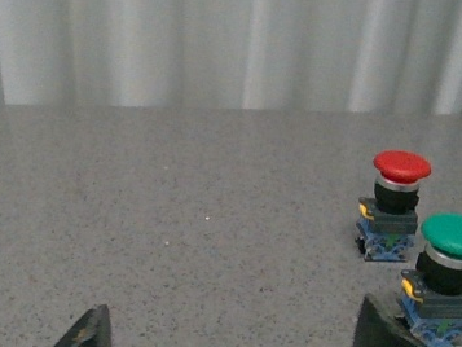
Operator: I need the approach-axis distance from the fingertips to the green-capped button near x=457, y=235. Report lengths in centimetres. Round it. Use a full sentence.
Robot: The forward distance from the fingertips along the gripper's axis to the green-capped button near x=457, y=235 is 15 centimetres.
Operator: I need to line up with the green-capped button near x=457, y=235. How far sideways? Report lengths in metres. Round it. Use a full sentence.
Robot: To line the gripper up with the green-capped button near x=457, y=235, it needs to move 0.14 metres to the right.
